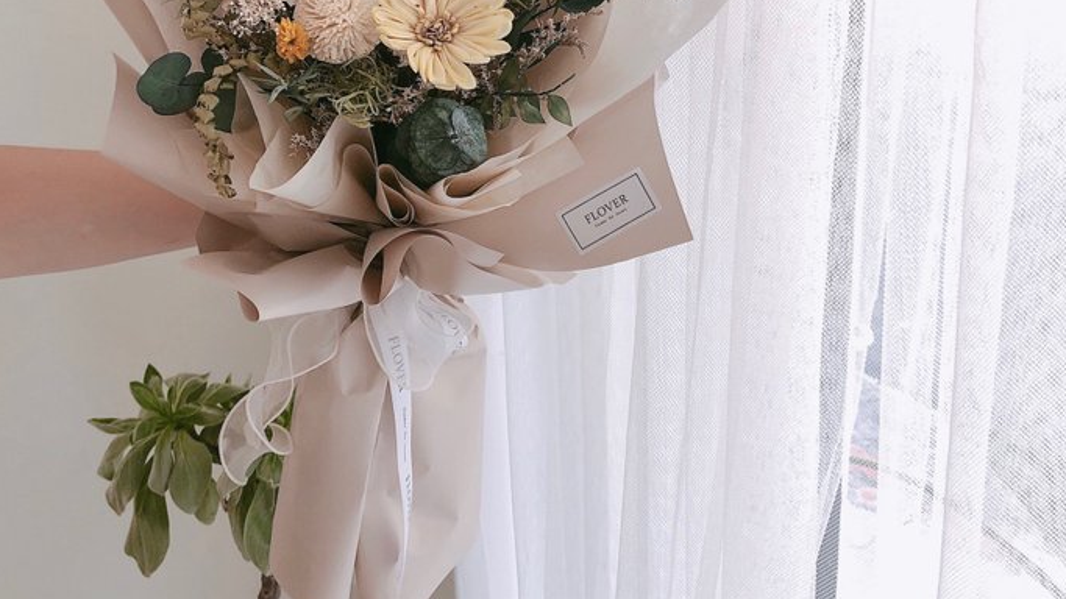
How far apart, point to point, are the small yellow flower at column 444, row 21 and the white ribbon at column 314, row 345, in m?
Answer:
Close to 0.249 m.
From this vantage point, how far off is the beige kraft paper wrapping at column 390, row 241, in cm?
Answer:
It's 101.9 cm away.
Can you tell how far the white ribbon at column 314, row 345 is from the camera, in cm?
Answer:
106.3 cm or so.
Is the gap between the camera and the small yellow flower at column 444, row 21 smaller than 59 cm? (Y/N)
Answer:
N.
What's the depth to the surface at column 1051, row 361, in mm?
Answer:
Roughly 852 mm from the viewpoint.
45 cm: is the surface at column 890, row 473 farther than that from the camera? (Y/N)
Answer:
Y.
